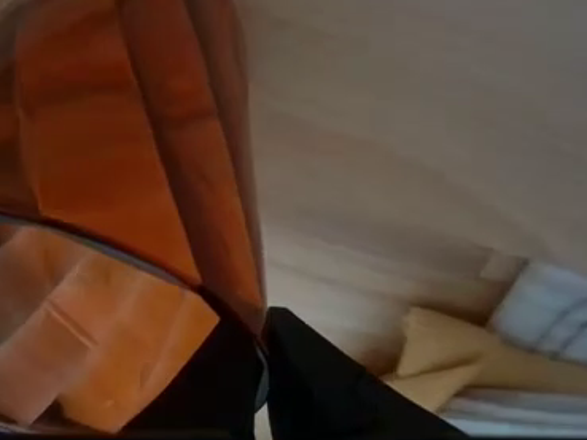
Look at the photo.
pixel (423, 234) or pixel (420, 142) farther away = Pixel (423, 234)
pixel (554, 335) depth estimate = 10 inches
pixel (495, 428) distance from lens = 9 inches
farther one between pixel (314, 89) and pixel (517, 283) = Pixel (517, 283)
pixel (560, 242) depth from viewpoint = 8 inches
